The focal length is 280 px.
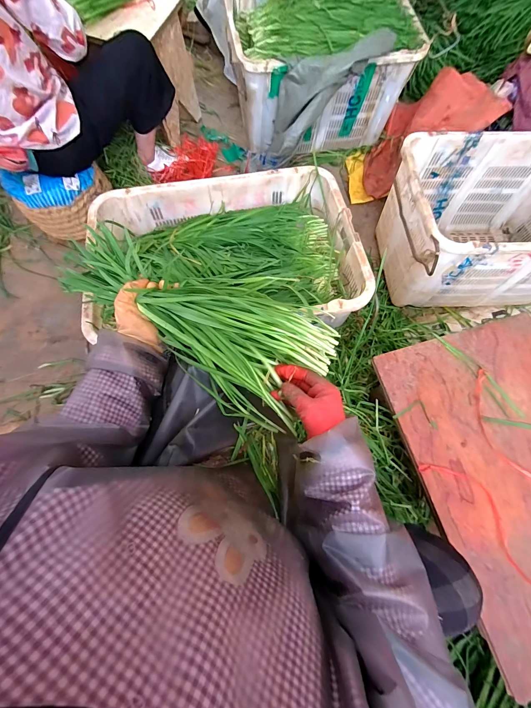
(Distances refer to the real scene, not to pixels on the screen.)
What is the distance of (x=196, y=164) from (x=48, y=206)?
581mm

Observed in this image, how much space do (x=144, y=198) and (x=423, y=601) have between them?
986mm

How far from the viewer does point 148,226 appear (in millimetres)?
870

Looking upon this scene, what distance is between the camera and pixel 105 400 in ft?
1.281

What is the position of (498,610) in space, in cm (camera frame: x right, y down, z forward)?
(40.2, 44.2, 48.7)

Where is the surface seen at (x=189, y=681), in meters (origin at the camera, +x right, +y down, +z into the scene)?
(-0.046, 0.196, 0.168)

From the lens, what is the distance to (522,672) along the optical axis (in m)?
0.462

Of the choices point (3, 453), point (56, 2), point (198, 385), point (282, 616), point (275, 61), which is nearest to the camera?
point (282, 616)

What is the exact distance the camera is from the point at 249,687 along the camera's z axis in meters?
0.184

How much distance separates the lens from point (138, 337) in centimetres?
43.4

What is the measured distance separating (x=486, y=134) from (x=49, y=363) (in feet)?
5.487

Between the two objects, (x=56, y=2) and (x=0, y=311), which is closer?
(x=56, y=2)

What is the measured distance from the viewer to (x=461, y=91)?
1.176m

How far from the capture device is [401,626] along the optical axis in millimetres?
288

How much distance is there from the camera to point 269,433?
0.500 m

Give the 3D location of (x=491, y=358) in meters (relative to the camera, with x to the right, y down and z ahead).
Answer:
(0.492, 0.010, 0.615)

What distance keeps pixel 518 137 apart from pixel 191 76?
1.267 m

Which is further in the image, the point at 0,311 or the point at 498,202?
the point at 498,202

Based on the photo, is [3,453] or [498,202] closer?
[3,453]

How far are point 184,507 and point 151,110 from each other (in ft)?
4.192

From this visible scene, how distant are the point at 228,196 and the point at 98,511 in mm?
843

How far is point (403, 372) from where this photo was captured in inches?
23.32

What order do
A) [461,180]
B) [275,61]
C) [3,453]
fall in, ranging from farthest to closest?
[461,180] > [275,61] > [3,453]
